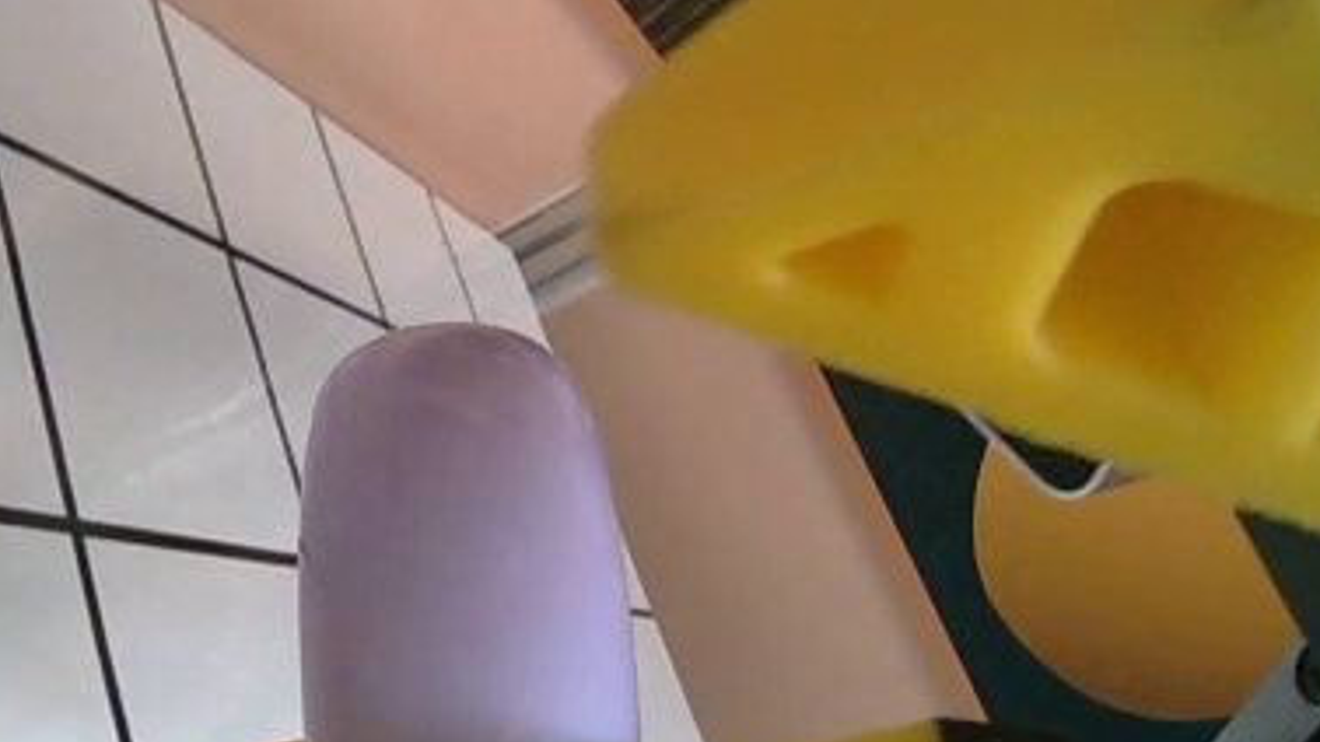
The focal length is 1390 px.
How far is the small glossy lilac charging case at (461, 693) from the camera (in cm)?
8.1
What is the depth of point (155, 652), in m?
0.290
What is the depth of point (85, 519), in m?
0.290
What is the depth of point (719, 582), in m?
0.694
